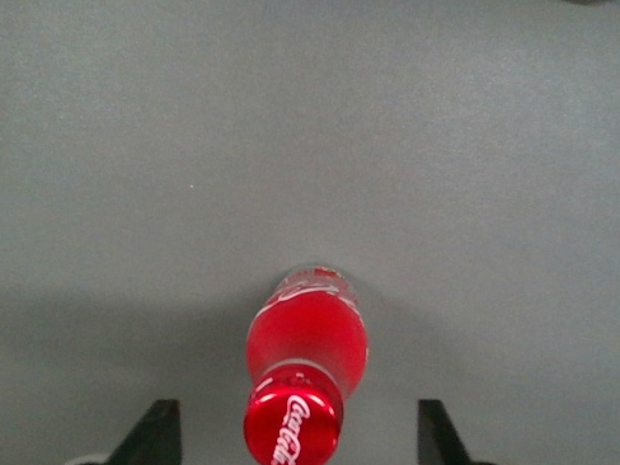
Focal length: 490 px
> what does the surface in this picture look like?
it's a plain, mostly empty grey surface.
> If I'm looking through this camera, how far away is the upright coke bottle near [301, 381]? Measure in millimeters. A rough figure will do. Use a full sentence.
The upright coke bottle near [301, 381] is at a depth of 152 millimeters.
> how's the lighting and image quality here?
the lighting is fairly dim with soft shadows, and the picture looks a bit grainy.
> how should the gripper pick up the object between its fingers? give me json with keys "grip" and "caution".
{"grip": "close both fingers evenly around the sides", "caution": "use moderate force and avoid tipping it over"}
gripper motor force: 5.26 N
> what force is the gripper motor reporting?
the gripper motor is reporting 5.26 N.
